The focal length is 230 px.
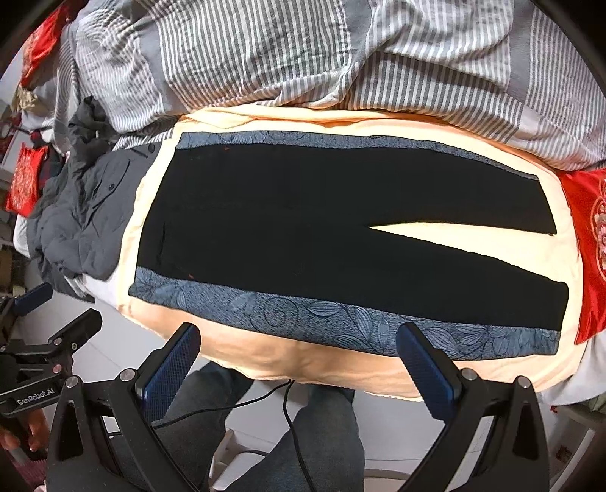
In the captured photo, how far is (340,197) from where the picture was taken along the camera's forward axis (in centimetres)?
35.5

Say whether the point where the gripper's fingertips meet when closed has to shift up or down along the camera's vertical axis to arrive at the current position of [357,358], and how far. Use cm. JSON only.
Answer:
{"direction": "down", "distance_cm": 11.5}

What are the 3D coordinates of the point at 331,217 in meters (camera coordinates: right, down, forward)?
(0.049, -0.060, 0.346)

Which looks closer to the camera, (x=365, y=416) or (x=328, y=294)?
(x=328, y=294)

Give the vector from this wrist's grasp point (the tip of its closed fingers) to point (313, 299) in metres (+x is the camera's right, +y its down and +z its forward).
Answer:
(0.018, 0.022, 0.195)

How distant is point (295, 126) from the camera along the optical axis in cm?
41.8

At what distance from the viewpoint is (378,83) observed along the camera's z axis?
320 millimetres

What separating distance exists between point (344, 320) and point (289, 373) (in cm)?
14.9

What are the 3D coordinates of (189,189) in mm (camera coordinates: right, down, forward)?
(-207, -127, 392)

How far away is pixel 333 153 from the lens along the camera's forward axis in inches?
15.16

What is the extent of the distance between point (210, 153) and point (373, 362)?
0.47 meters

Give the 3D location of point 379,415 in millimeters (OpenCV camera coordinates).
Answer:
(323, 642, 746)

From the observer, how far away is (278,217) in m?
0.36

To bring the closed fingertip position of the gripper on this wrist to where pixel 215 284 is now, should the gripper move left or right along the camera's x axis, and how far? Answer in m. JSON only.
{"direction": "left", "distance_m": 0.132}

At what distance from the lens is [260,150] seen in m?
0.40

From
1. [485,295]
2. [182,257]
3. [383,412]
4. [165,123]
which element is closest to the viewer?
[485,295]

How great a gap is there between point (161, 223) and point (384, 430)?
3.455 feet

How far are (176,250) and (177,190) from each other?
123 millimetres

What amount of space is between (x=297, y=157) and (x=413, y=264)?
26.5 cm

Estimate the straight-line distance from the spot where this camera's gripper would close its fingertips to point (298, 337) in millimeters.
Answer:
207

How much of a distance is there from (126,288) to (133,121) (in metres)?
0.46

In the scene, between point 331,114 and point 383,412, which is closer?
point 331,114

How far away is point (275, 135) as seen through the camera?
409 millimetres

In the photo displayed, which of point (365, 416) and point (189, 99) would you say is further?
point (365, 416)

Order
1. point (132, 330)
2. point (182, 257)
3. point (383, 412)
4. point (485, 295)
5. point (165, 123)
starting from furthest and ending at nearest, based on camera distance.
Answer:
point (132, 330), point (383, 412), point (165, 123), point (182, 257), point (485, 295)

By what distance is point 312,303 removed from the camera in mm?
324

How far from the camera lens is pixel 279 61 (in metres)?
0.32
